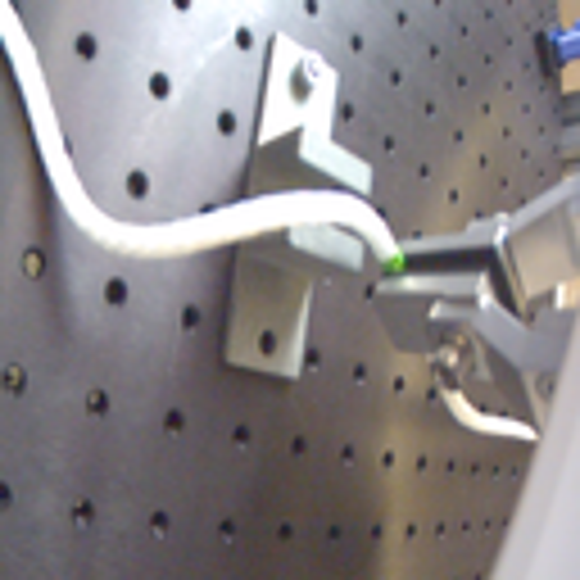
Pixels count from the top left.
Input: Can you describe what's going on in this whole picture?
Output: A dark metal surface covered in rows of holes holds a silvery bracket with a bolt at its top. A thick white cable curves across in front of it and ends at a small green spot beside some grey metal parts on the right. The view is a bit blurry, and a second pale cable shows lower down.
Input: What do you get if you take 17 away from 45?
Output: Twenty-eight
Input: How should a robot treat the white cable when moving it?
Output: Gently, without sharp bends or tugging
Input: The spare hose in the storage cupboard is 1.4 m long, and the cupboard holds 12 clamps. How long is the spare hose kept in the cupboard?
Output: The spare hose is 1.4 m long.
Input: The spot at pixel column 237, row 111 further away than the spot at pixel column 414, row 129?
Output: no
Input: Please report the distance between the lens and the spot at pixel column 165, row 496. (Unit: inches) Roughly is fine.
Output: 5 inches
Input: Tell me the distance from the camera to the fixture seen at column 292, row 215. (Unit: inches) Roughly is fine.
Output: 4 inches
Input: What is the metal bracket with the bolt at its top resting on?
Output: It is on the dark metal surface full of holes.
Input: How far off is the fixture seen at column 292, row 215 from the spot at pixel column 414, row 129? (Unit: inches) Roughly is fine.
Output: 5 inches
